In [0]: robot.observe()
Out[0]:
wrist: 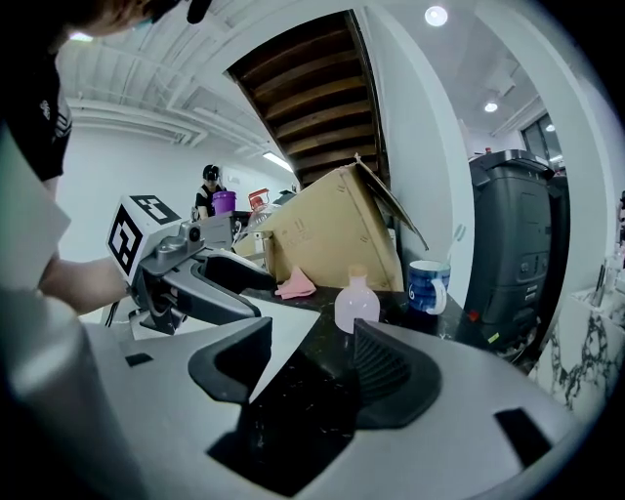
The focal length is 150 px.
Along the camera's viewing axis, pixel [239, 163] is 2.6 m out.
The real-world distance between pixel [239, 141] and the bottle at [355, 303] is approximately 3.2 m.
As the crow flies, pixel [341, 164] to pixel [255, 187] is 1.9 m.
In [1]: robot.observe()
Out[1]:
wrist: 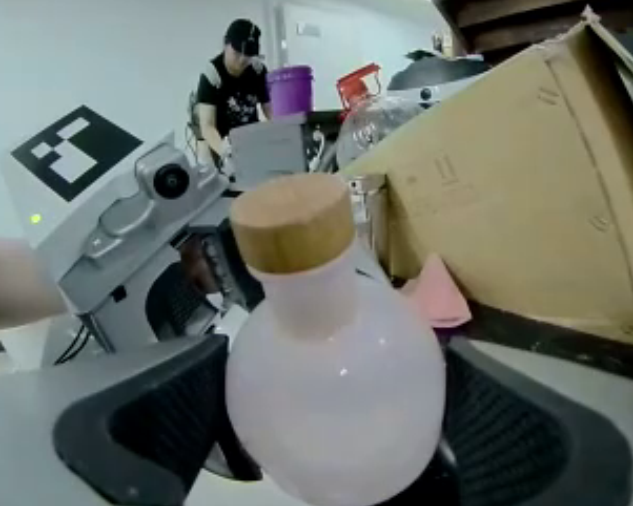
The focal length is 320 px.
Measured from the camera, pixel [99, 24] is 1.6 m away.
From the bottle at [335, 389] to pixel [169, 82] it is 2.6 m.
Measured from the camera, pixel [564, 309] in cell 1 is 0.3 m away.
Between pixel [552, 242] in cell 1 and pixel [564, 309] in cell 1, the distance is 0.1 m.
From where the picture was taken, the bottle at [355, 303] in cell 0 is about 0.2 m away.
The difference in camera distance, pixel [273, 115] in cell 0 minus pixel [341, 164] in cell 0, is -0.8 m.
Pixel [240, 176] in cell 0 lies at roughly 2.6 m from the camera.
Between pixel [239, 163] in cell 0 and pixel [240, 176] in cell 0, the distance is 0.3 m.
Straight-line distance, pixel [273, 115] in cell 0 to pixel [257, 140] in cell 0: 1.2 m.
